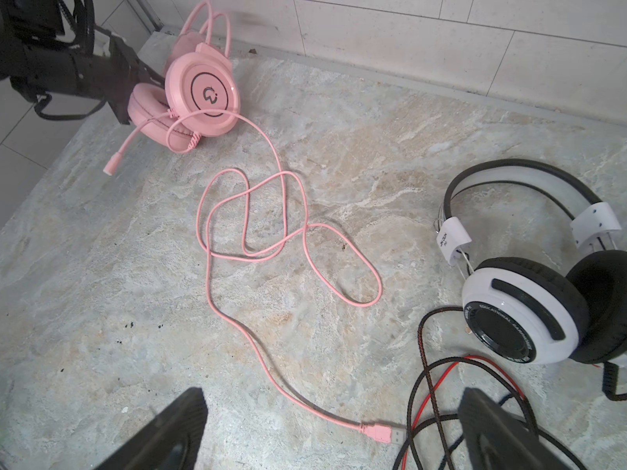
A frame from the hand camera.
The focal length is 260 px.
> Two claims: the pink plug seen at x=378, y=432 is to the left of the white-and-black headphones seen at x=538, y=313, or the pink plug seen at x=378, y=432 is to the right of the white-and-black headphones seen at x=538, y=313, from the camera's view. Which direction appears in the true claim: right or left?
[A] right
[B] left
B
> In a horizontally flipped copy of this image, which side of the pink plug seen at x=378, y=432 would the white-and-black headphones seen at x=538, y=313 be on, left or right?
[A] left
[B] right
A
